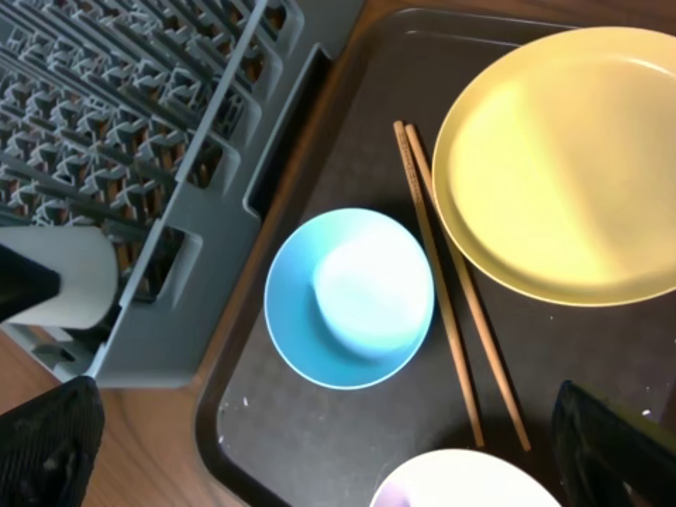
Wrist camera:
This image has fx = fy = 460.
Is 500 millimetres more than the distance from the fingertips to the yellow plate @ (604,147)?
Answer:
yes
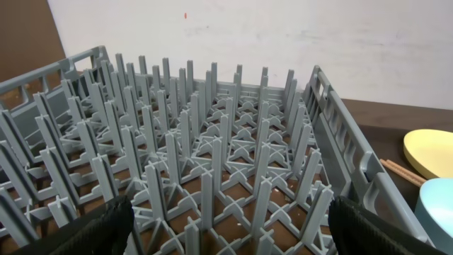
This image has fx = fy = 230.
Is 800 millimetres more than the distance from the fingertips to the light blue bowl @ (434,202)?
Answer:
yes
